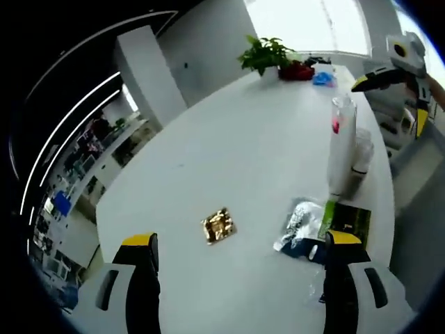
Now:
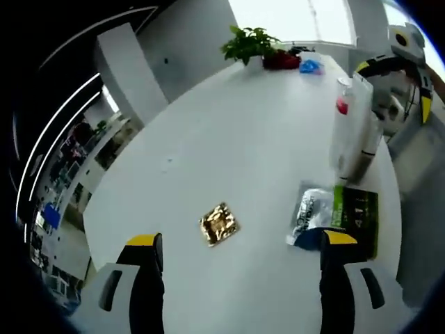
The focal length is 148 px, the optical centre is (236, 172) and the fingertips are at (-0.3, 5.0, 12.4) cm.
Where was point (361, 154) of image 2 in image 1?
[352, 173]
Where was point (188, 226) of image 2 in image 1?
[190, 226]
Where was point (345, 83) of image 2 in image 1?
[337, 103]
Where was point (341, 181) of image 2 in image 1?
[333, 197]
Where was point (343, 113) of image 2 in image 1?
[336, 132]
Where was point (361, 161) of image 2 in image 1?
[353, 179]
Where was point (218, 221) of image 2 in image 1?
[218, 223]
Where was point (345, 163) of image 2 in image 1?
[335, 180]
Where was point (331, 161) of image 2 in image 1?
[327, 176]
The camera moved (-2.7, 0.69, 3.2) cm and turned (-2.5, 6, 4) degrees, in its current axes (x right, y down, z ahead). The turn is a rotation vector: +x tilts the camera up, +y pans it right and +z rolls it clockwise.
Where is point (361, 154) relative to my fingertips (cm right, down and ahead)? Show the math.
Match in image 1: (352, 173)
Lens distortion: too large to triangulate
Depth ≈ 15.5 cm
Right of the camera ≈ 18.1 cm
Down from the camera ≈ -2.5 cm
From the fingertips = (right, down, depth) − fingertips = (18.1, -2.5, 15.5) − (-0.3, 5.0, 12.4) = (18.4, -7.5, 3.1) cm
Would closing now pinch that exact spot? no
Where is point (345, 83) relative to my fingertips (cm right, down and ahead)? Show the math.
Match in image 1: (337, 103)
Lens distortion: too large to triangulate
Depth ≈ 13.2 cm
Right of the camera ≈ 14.8 cm
Down from the camera ≈ -12.1 cm
From the fingertips = (right, down, depth) − fingertips = (14.8, -12.1, 13.2) − (-0.3, 5.0, 12.4) = (15.1, -17.1, 0.8) cm
Would closing now pinch that exact spot? no
